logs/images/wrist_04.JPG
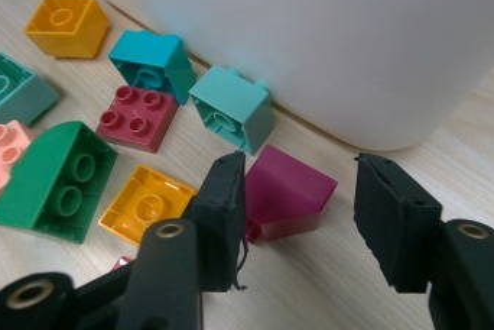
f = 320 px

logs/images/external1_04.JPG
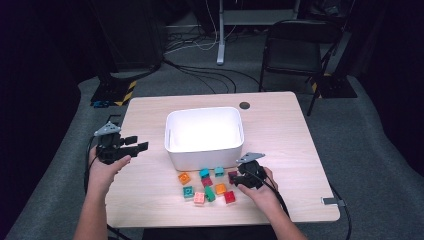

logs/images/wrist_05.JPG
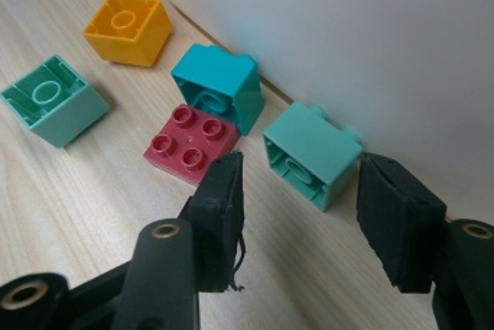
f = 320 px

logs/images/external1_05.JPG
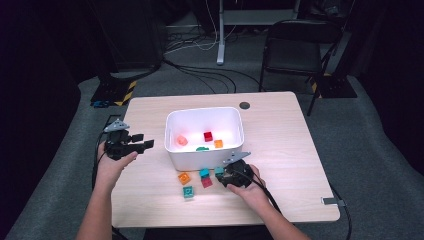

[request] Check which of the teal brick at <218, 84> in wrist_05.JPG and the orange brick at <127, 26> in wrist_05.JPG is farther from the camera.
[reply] The orange brick.
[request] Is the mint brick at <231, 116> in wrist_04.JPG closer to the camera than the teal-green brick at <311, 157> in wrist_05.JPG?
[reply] No.
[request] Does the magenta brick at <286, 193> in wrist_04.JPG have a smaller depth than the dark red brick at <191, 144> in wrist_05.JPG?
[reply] Yes.
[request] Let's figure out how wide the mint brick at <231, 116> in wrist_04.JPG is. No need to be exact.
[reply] 4 centimeters.
